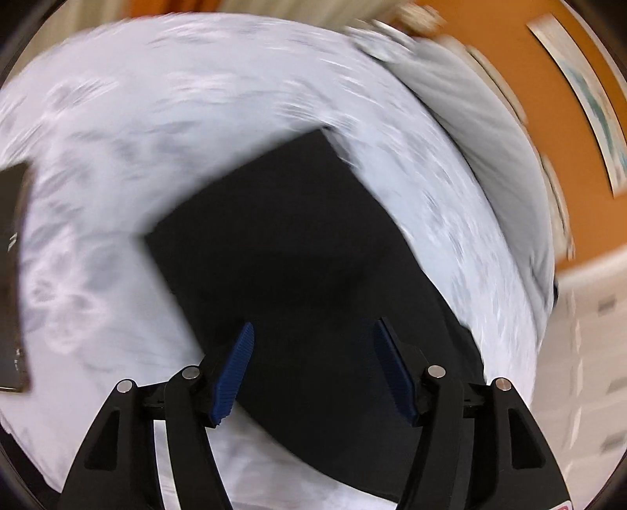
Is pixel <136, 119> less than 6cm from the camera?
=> No
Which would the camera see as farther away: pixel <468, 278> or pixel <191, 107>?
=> Pixel <468, 278>
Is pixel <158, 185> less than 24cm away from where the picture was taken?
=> Yes
